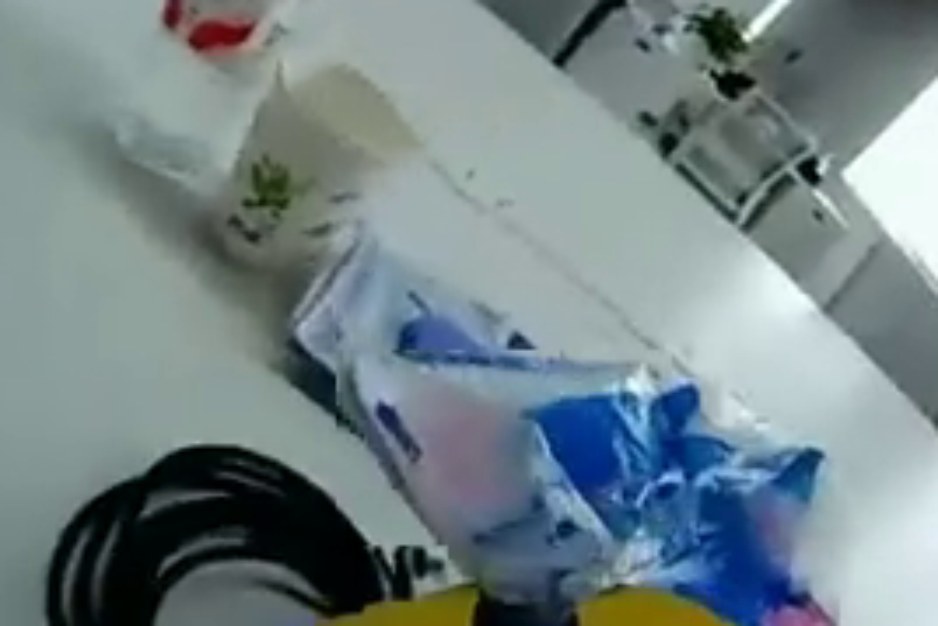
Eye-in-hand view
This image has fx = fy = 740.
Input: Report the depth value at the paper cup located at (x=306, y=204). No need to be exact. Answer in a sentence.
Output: The paper cup located at (x=306, y=204) is at a depth of 29 centimeters.
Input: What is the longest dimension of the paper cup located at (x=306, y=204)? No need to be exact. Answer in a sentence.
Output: The estimate for the length of the paper cup located at (x=306, y=204) is 10 centimeters.
